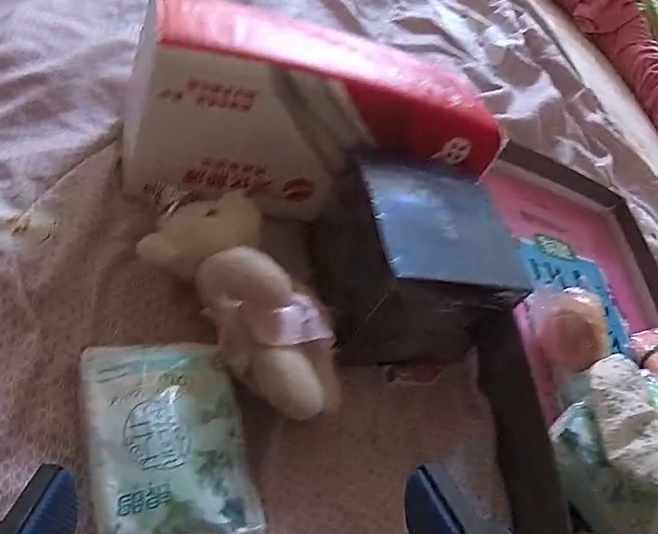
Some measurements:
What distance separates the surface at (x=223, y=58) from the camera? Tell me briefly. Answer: The estimated depth of the surface at (x=223, y=58) from the camera is 19.7cm.
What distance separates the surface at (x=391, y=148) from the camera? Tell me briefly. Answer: The estimated depth of the surface at (x=391, y=148) from the camera is 24.5cm.
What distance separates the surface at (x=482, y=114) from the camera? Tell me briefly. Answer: The estimated depth of the surface at (x=482, y=114) from the camera is 26.3cm.
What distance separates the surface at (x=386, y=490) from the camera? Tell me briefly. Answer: The estimated depth of the surface at (x=386, y=490) from the camera is 20.8cm.
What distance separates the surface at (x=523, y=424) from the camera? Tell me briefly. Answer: The estimated depth of the surface at (x=523, y=424) from the camera is 23.4cm.
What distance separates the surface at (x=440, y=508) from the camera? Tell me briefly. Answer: The estimated depth of the surface at (x=440, y=508) from the camera is 9.5cm.
